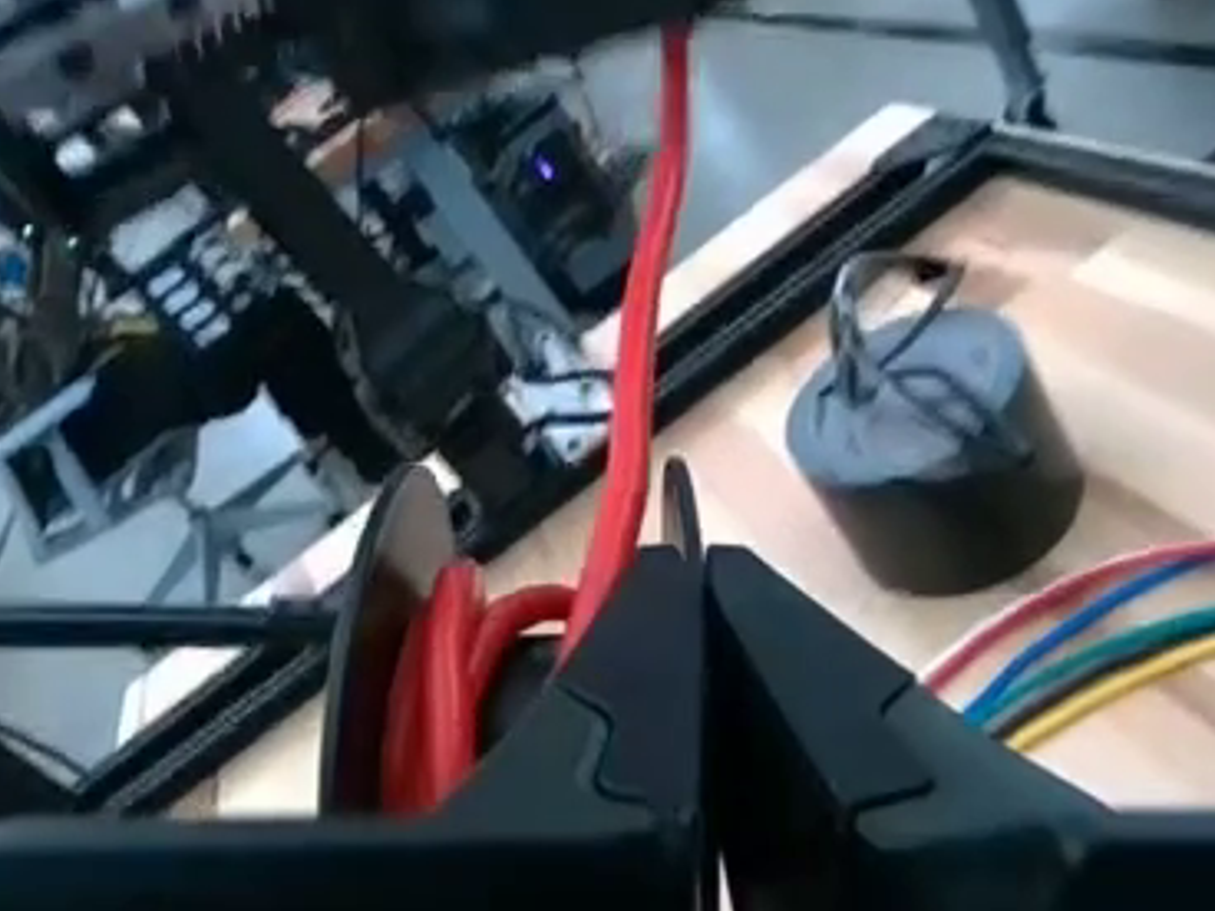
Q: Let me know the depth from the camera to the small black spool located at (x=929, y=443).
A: Around 41.3 cm.
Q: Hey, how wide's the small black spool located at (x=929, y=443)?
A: roughly 9.9 cm
